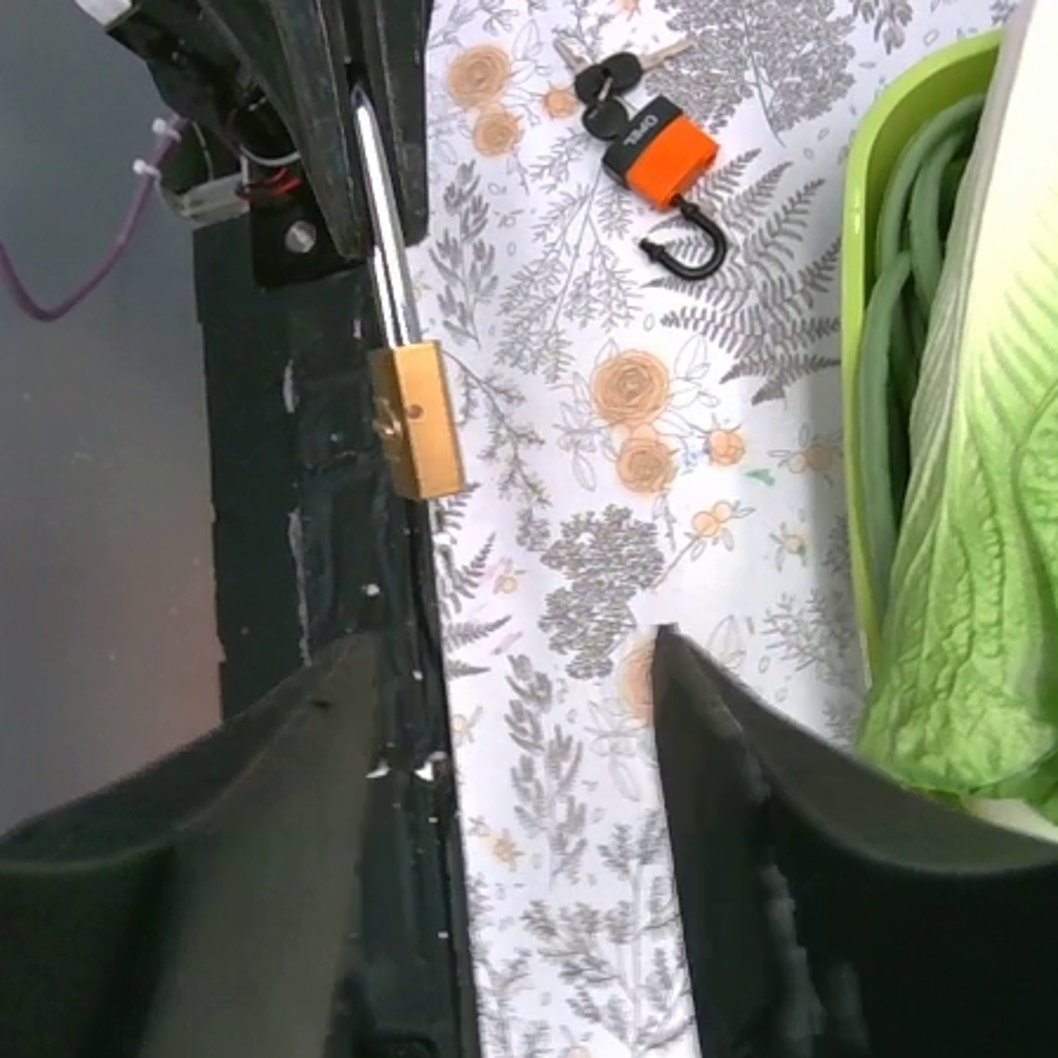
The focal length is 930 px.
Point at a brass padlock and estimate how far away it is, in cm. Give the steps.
Position in the image: (415, 418)
Endpoints: (353, 115), (430, 498)
Span in the image = sqrt((430 - 353)^2 + (498 - 115)^2) = 391 px
Physical span ≈ 6.3 cm
Depth = focal length * physical span / span in the image = 930 * 6.3 / 391 = 15.0 cm
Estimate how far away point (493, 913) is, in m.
0.438
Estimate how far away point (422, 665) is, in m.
0.473
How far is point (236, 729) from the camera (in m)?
0.103
